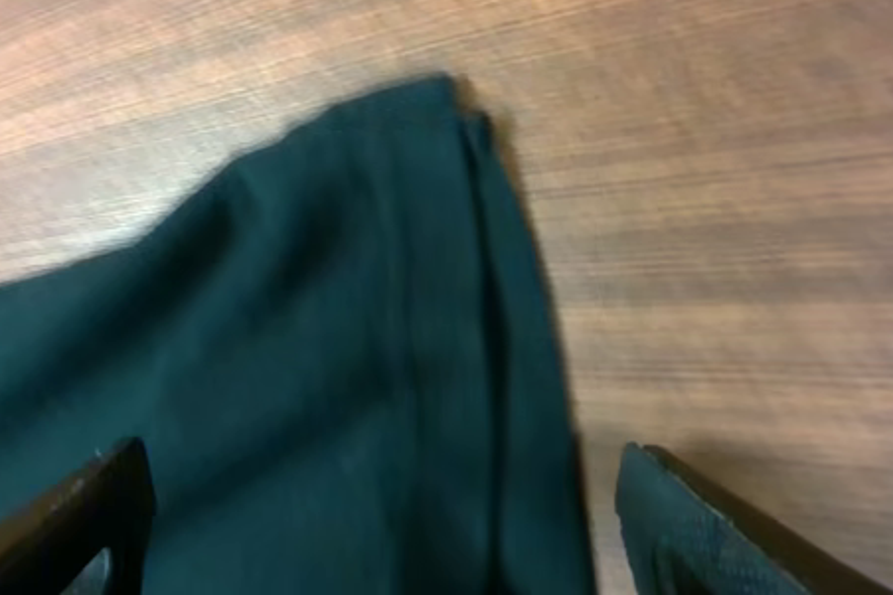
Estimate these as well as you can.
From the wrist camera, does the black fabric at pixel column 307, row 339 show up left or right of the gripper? left
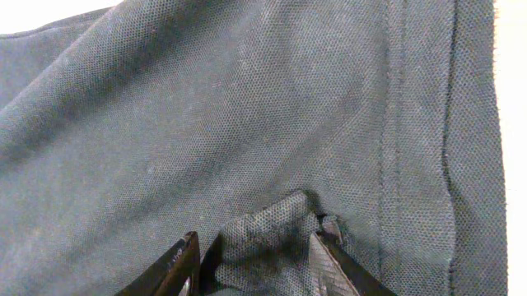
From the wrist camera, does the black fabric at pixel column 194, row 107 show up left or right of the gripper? left
